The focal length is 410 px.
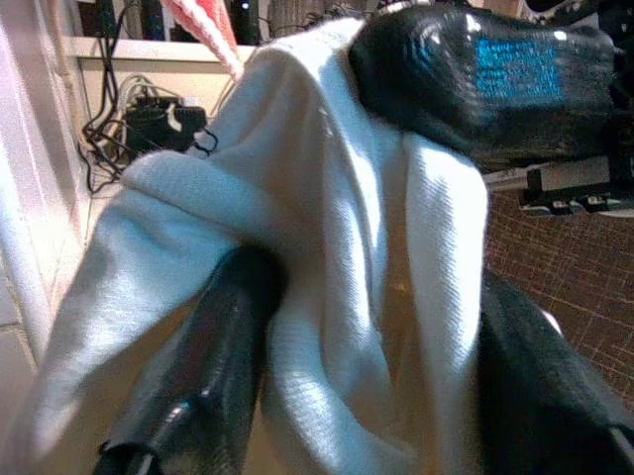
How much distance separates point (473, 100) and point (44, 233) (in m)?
0.274

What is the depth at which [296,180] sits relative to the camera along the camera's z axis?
81mm

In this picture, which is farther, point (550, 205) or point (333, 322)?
point (550, 205)

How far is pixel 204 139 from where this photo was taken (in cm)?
8.7

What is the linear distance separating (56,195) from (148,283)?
0.996 ft

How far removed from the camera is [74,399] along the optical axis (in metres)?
0.078

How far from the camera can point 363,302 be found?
6.8 centimetres

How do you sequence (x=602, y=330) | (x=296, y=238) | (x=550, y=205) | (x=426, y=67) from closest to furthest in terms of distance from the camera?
(x=426, y=67)
(x=296, y=238)
(x=550, y=205)
(x=602, y=330)

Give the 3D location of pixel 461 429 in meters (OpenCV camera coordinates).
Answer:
(0.022, 0.030, 0.064)

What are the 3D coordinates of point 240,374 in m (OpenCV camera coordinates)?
(-0.013, 0.022, 0.065)

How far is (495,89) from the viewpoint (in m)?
0.065

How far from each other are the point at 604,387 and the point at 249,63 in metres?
0.083

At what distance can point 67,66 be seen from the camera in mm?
471

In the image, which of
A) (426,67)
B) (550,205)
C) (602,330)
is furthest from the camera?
(602,330)

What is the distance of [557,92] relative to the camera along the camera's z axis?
0.233ft

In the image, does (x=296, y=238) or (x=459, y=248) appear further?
(x=296, y=238)

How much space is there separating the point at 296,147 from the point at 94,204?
572 mm

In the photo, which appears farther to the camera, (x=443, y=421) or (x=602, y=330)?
(x=602, y=330)

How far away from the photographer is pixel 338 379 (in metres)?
0.072

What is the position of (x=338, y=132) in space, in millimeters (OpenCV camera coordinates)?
(3, -18, 67)

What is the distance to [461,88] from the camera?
62 millimetres

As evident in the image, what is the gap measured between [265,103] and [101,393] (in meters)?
0.068

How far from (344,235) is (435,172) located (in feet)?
0.057
